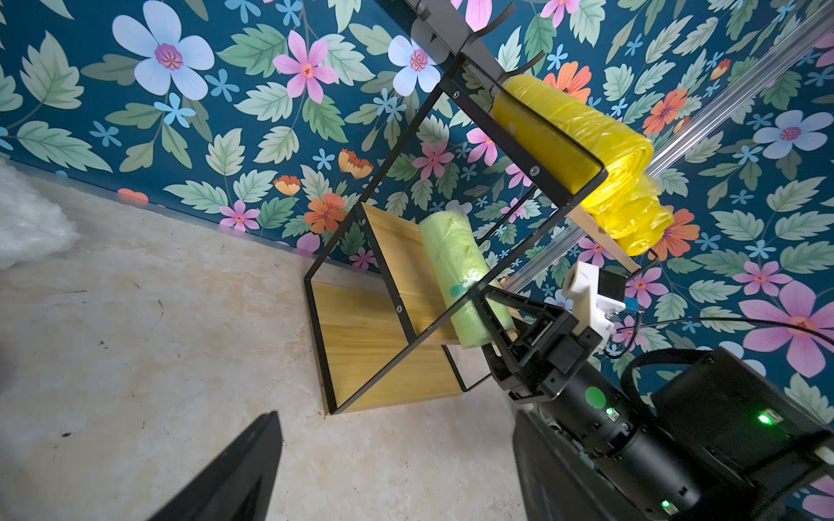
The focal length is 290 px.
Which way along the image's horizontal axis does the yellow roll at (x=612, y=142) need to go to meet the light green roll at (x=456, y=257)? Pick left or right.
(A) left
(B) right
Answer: (A) left
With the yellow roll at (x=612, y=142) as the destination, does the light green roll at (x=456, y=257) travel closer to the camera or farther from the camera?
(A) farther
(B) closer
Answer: (B) closer
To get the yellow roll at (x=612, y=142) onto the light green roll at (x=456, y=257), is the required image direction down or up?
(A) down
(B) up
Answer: (A) down
